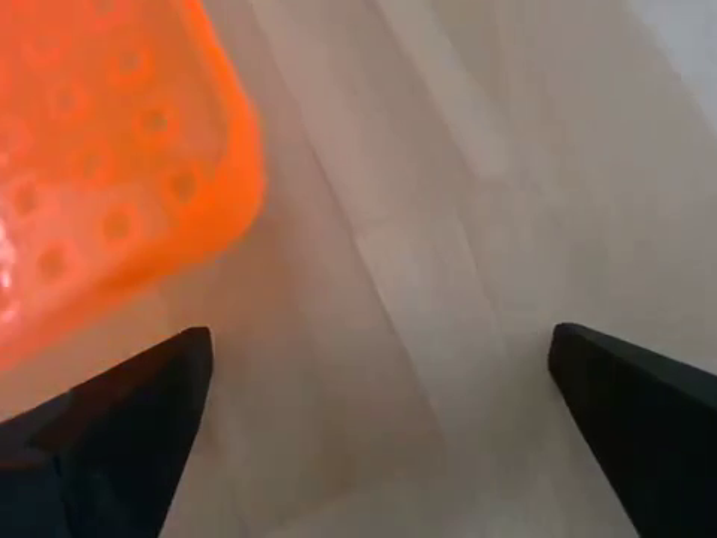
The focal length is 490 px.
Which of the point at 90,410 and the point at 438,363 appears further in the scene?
the point at 438,363

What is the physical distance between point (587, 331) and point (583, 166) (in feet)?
0.146

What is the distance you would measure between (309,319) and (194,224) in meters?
0.037

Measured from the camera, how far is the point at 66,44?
13.5 centimetres

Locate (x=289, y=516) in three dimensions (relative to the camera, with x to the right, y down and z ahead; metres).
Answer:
(-0.015, 0.055, 0.107)

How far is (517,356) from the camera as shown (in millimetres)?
113

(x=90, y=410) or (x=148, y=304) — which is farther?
(x=148, y=304)

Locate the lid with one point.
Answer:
(18, 195)

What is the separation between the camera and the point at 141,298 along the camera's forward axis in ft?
0.384

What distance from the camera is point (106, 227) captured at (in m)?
0.121

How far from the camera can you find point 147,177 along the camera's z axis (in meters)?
0.123

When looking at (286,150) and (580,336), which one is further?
(286,150)

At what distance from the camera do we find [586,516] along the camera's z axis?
4.13 inches

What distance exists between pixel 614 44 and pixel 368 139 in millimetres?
71

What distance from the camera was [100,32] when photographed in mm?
135

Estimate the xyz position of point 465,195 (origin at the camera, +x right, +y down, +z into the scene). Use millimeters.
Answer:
(27, -19, 123)

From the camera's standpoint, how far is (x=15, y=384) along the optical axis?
0.114m

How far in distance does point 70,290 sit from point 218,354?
41mm
